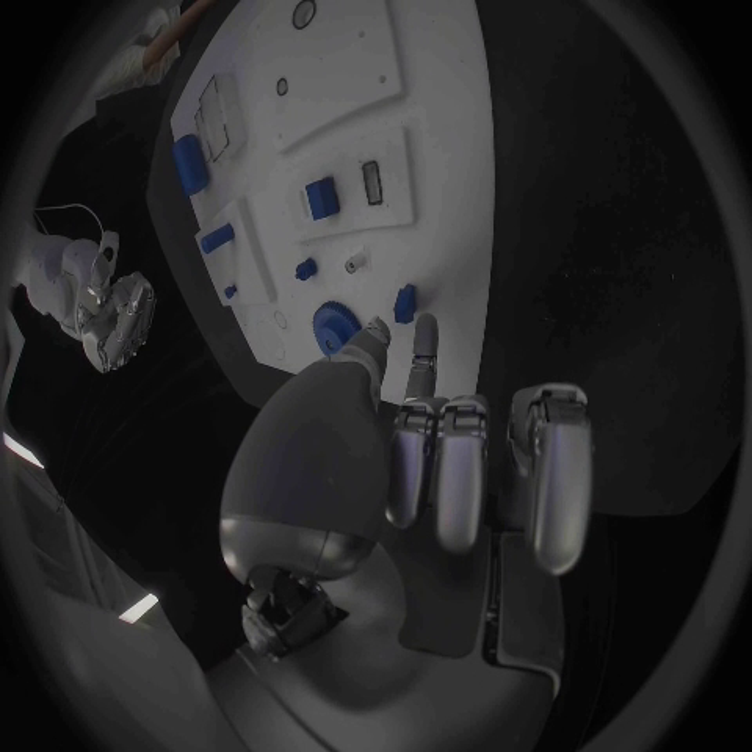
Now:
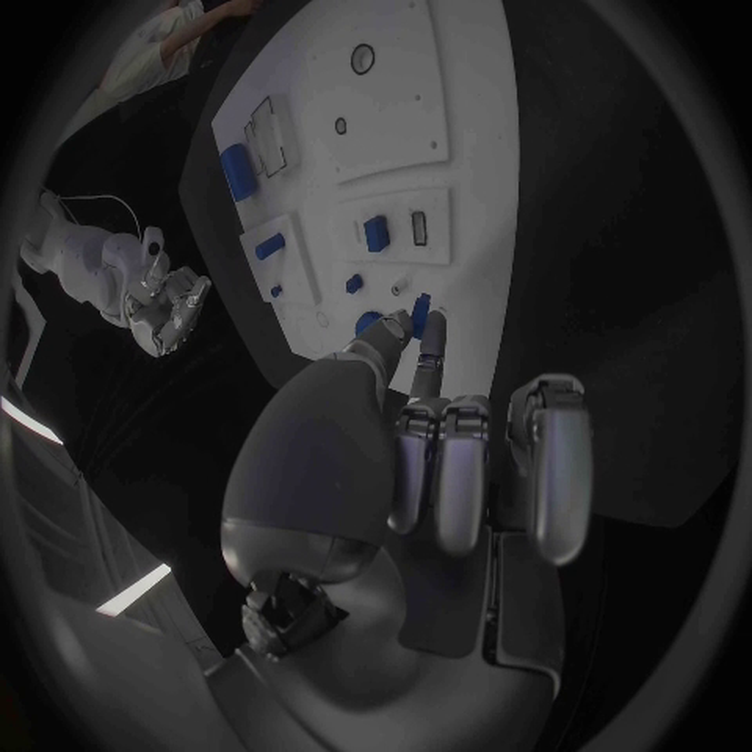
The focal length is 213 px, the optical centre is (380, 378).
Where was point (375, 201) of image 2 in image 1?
[321, 162]
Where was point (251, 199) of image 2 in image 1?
[204, 192]
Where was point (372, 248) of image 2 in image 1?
[316, 215]
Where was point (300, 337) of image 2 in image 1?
[262, 344]
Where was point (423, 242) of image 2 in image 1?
[379, 199]
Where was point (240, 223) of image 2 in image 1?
[196, 220]
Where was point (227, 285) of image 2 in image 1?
[193, 295]
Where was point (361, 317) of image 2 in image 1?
[318, 310]
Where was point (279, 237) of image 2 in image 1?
[228, 227]
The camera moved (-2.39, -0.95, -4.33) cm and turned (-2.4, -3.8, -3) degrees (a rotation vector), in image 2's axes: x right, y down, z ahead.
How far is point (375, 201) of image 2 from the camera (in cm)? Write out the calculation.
Match in image 1: (321, 162)
Lens distortion: too large to triangulate
Depth by eye ≈ 15.9 cm
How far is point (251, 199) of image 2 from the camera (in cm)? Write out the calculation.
Match in image 1: (204, 192)
Lens distortion: too large to triangulate
Depth by eye ≈ 23.2 cm
